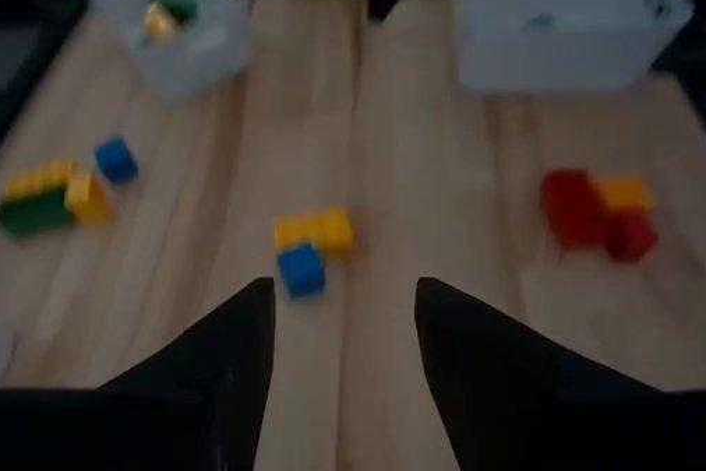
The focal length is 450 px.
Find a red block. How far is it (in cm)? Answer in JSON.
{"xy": [631, 242], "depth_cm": 33.7}
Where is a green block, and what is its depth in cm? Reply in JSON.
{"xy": [29, 214], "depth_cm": 40.6}
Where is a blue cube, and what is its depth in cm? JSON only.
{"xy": [302, 269], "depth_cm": 34.5}
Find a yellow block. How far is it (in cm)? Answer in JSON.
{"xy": [85, 197], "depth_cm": 40.1}
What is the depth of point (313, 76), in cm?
51.4
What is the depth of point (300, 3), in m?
0.600
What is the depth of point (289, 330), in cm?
34.9
